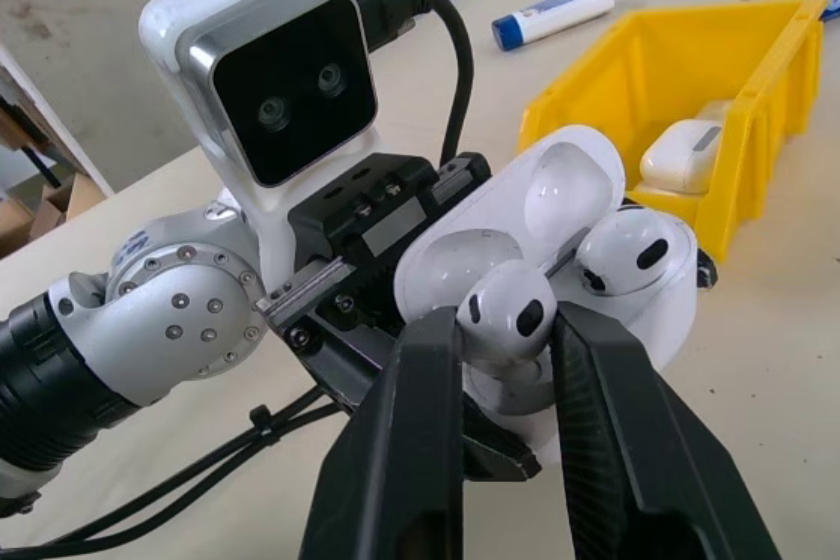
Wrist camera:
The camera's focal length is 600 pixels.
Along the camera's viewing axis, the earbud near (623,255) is 11.8 centimeters out.
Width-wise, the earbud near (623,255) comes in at 1.8 centimeters.
